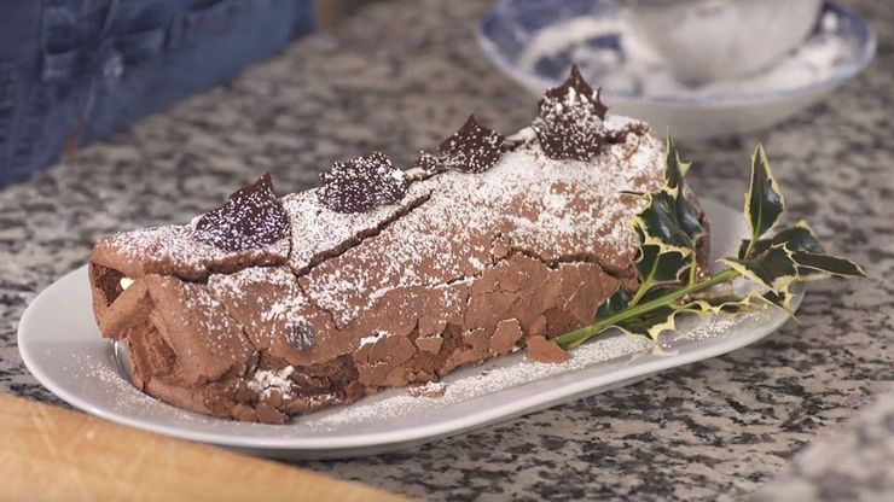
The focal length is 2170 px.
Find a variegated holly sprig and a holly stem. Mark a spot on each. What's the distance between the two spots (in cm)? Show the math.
Variegated holly sprig: at (680, 260), depth ≈ 85.4 cm
Holly stem: at (639, 310), depth ≈ 85.3 cm
Offset across the image ≈ 2.6 cm
Depth offset = 85.4 - 85.3 = 0.1 cm
Distance = sqrt(offset across the image^2 + depth offset^2) = sqrt(2.6^2 + 0.1^2) = 2.6 cm
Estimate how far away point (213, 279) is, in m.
0.787
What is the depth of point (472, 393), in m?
0.818
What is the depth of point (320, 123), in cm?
113.6
